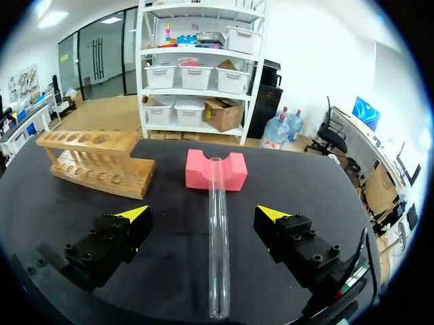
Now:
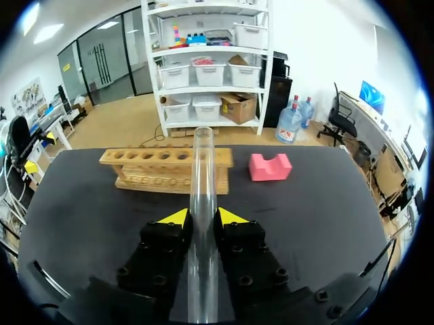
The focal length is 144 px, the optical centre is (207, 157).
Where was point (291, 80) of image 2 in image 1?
[281, 91]
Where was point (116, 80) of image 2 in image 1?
[110, 78]
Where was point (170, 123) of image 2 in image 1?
[150, 125]
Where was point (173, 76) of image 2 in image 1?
[158, 75]
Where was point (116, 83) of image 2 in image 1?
[109, 81]
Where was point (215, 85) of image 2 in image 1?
[200, 89]
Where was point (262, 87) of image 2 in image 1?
[249, 94]
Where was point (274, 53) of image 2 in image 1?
[267, 61]
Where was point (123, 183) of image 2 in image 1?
[54, 170]
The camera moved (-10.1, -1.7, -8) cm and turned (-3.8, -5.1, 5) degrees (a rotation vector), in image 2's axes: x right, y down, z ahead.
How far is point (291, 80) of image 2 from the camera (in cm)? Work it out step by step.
In image 1: (281, 91)
Lens distortion: too large to triangulate
Estimated depth ≈ 127.8 cm
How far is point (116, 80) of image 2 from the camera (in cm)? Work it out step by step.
In image 1: (110, 78)
Lens distortion: too large to triangulate
Estimated depth ≈ 262.9 cm
